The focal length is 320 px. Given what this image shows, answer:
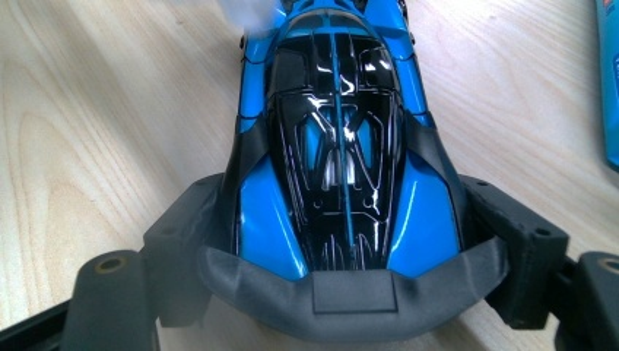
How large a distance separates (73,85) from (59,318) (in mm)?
125

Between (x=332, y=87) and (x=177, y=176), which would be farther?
(x=177, y=176)

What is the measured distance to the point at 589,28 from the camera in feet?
0.514

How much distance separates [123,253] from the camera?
6.2 centimetres

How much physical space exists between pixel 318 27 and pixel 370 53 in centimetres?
2.1

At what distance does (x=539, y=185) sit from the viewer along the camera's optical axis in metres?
0.113

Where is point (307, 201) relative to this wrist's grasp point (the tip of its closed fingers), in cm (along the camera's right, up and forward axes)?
(-0.9, 0.0, -3.2)

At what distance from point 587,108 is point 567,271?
4.11 inches

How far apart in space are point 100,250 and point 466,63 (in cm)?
16.6

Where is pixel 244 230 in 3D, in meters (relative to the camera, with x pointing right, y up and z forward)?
(-0.015, -0.013, 0.075)

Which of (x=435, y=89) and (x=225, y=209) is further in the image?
(x=435, y=89)

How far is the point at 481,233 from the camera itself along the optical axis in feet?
0.238

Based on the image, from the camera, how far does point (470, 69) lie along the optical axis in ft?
0.472

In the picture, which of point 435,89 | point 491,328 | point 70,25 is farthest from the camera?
point 70,25

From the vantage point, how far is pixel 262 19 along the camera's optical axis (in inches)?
4.85

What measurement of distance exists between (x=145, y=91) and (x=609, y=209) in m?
0.185

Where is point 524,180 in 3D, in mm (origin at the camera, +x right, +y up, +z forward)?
(78, -2, 115)

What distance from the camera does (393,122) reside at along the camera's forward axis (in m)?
0.090

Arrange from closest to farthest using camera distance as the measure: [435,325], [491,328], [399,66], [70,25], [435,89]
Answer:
[435,325], [491,328], [399,66], [435,89], [70,25]

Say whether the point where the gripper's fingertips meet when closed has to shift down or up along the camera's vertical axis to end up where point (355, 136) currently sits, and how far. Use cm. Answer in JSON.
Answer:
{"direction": "up", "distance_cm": 1.7}

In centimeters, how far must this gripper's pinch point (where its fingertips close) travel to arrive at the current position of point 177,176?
5.8

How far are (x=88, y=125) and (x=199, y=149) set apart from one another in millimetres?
51

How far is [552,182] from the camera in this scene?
0.374 feet

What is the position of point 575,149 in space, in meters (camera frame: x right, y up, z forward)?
(0.102, 0.010, 0.121)

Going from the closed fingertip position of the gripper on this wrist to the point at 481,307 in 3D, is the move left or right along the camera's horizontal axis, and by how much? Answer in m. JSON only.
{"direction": "right", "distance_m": 0.042}

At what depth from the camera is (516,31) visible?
157 millimetres

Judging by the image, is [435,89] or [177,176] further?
[435,89]
